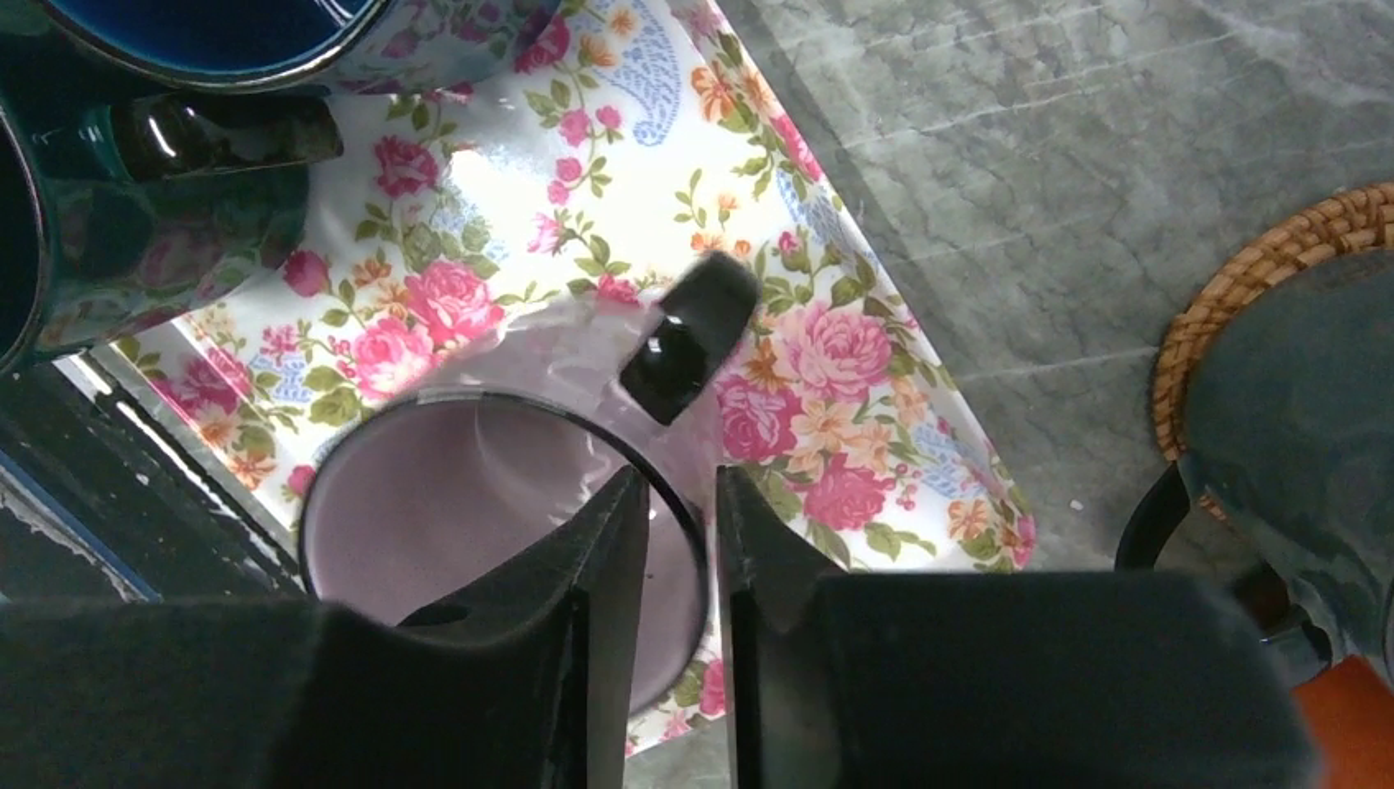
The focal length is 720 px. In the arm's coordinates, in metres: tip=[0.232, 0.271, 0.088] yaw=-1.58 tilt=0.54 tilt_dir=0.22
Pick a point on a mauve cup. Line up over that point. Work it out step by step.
Mauve cup: at (572, 398)
Going straight down, the gripper lands at: (726, 368)
Offset right in the image ≈ -0.019 m
Offset up in the image ≈ 0.020 m (as if seen from straight overhead; perspective puts the point's pixel below the landing spot)
Image right, in the arm's axes = (cos(yaw), sin(yaw)) = (cos(-1.58), sin(-1.58)) = (-0.009, -1.000)
Image up, in the arm's axes = (-sin(yaw), cos(yaw)) = (1.000, -0.009)
Move = offset right × image right + offset up × image up = -0.019 × (-0.009, -1.000) + 0.020 × (1.000, -0.009) = (0.020, 0.019) m
Target = tip + move = (0.232, 0.271) + (0.020, 0.019) = (0.252, 0.290) m
Distance to move = √(0.020² + 0.019²) = 0.028 m
Lined up before the move (within 0.02 m)? 0.028 ≥ 0.02, so no
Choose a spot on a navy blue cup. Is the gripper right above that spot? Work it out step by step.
Navy blue cup: at (216, 45)
Going straight down, the gripper lands at: (726, 368)
Offset right in the image ≈ -0.084 m
Offset up in the image ≈ 0.084 m
Image right, in the arm's axes = (cos(yaw), sin(yaw)) = (cos(-1.58), sin(-1.58)) = (-0.009, -1.000)
Image up, in the arm's axes = (-sin(yaw), cos(yaw)) = (1.000, -0.009)
Move = offset right × image right + offset up × image up = -0.084 × (-0.009, -1.000) + 0.084 × (1.000, -0.009) = (0.085, 0.083) m
Target = tip + move = (0.232, 0.271) + (0.085, 0.083) = (0.317, 0.354) m
Distance to move = √(0.085² + 0.083²) = 0.119 m
Lined up (within 0.02 m)? 0.119 ≥ 0.02, so no
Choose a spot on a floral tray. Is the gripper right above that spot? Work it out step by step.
Floral tray: at (540, 184)
Going straight down, the gripper lands at: (726, 368)
Offset right in the image ≈ -0.054 m
Offset up in the image ≈ 0.055 m
Image right, in the arm's axes = (cos(yaw), sin(yaw)) = (cos(-1.58), sin(-1.58)) = (-0.009, -1.000)
Image up, in the arm's axes = (-sin(yaw), cos(yaw)) = (1.000, -0.009)
Move = offset right × image right + offset up × image up = -0.054 × (-0.009, -1.000) + 0.055 × (1.000, -0.009) = (0.055, 0.054) m
Target = tip + move = (0.232, 0.271) + (0.055, 0.054) = (0.287, 0.325) m
Distance to move = √(0.055² + 0.054²) = 0.077 m
Lined up (within 0.02 m)? 0.077 ≥ 0.02, so no
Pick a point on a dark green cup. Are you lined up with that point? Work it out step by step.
Dark green cup: at (152, 176)
Going straight down, the gripper lands at: (726, 368)
Offset right in the image ≈ -0.107 m
Offset up in the image ≈ 0.061 m
Image right, in the arm's axes = (cos(yaw), sin(yaw)) = (cos(-1.58), sin(-1.58)) = (-0.009, -1.000)
Image up, in the arm's axes = (-sin(yaw), cos(yaw)) = (1.000, -0.009)
Move = offset right × image right + offset up × image up = -0.107 × (-0.009, -1.000) + 0.061 × (1.000, -0.009) = (0.062, 0.106) m
Target = tip + move = (0.232, 0.271) + (0.062, 0.106) = (0.294, 0.377) m
Distance to move = √(0.062² + 0.106²) = 0.123 m
Lined up (within 0.02 m)? 0.123 ≥ 0.02, so no
